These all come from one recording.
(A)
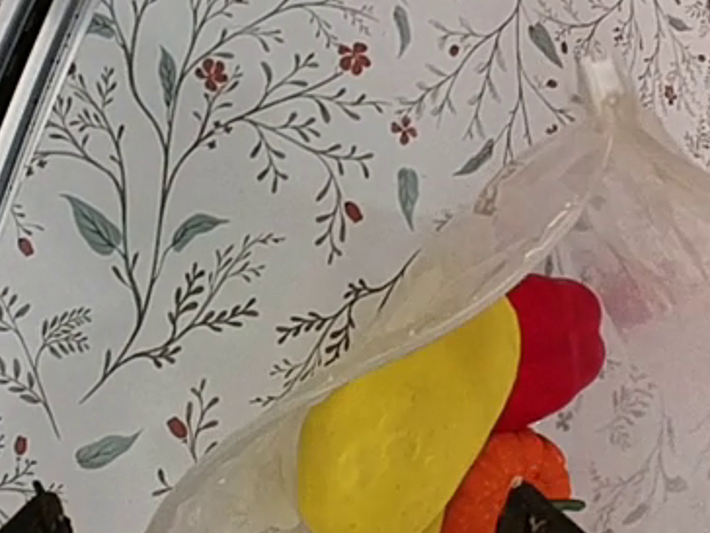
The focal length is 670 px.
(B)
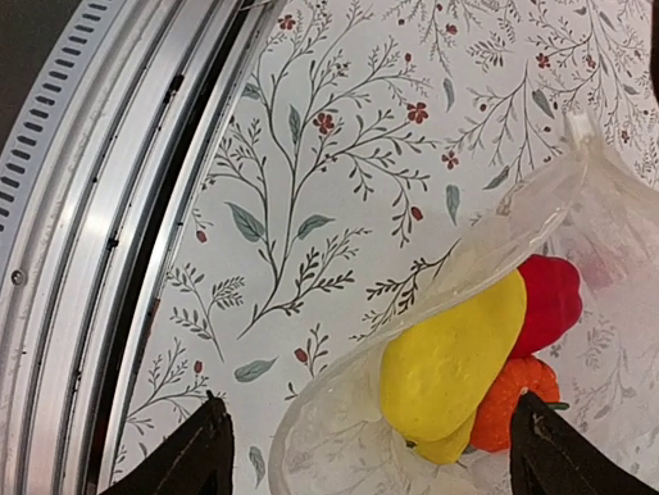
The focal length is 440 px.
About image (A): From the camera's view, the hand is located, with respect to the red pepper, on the left.
